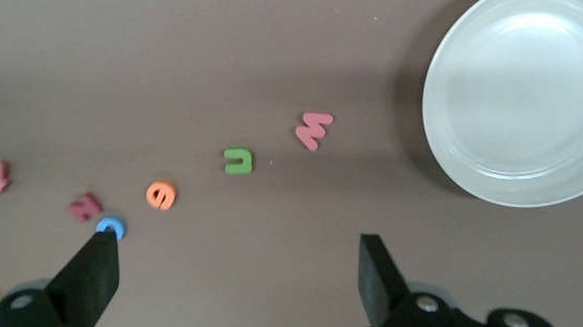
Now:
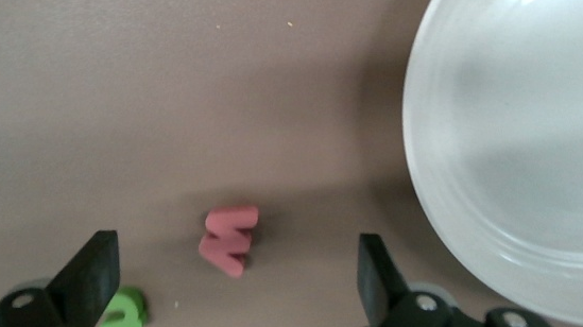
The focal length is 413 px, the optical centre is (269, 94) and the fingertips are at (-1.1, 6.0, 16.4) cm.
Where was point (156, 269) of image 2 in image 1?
[265, 139]
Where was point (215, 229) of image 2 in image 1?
[308, 121]
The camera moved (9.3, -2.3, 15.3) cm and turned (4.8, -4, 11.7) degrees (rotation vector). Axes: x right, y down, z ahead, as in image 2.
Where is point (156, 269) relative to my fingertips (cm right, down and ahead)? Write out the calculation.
Same point in image 1: (265, 139)
Lens distortion: small
Without the rotation = (265, 139) rotated by (-4.8, 4, -11.7) degrees = (307, 171)
Shift in x = 307 - 156 = 151 px
Pixels from centre = 307 - 269 = 38 px
Depth = (focal length × move right - pixels from centre × move ahead) / shift = (413 × 9.3 - 38 × 15.3) / 151 = (3840.9 - 581.4) / 151 = 3259.5 / 151 = 21.6 cm
Right of the camera ≈ -6.0 cm
Down from the camera ≈ 9.3 cm
Offset = (right, down, depth) - fingertips = (-6.0, 9.3, 21.6) - (-1.1, 6.0, 16.4) = (-4.9, 3.3, 5.2) cm
Would closing now pinch that exact spot? no
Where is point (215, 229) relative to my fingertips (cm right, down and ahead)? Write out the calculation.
Same point in image 1: (308, 121)
Lens distortion: small
Without the rotation = (308, 121) rotated by (-4.8, 4, -11.7) degrees = (346, 145)
Shift in x = 346 - 215 = 131 px
Pixels from centre = 346 - 269 = 77 px
Depth = (focal length × move right - pixels from centre × move ahead) / shift = (413 × 9.3 - 77 × 15.3) / 131 = (3840.9 - 1178.1) / 131 = 2662.8 / 131 = 20.3 cm
Right of the camera = (x - centre x) × depth / focal length = (215 - 269) × 20.3 / 413 = -2.7 cm
Down from the camera = (y - centre y) × depth / focal length = (229 - 94) × 20.3 / 413 = 6.6 cm
Offset = (right, down, depth) - fingertips = (-2.7, 6.6, 20.3) - (-1.1, 6.0, 16.4) = (-1.6, 0.6, 3.9) cm
Would closing now pinch that exact spot? no
